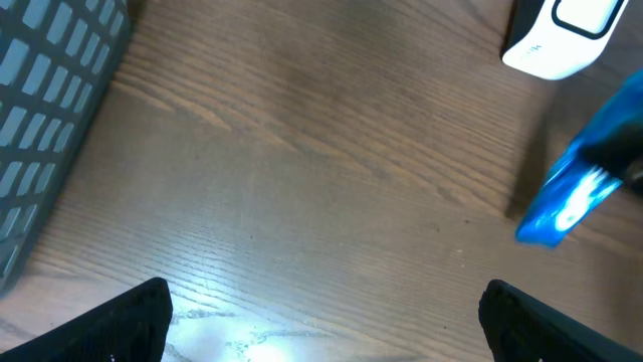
1. the spot at (104,311) or the spot at (121,284) nearer to camera
The spot at (104,311).
2. In this picture, how far from the camera is the spot at (613,182)?
Approximately 30 cm.
3. What's the distance to the spot at (435,93) from the camera position?
Approximately 38 cm.
4. What depth does the camera see the spot at (33,320) at?
Approximately 31 cm.
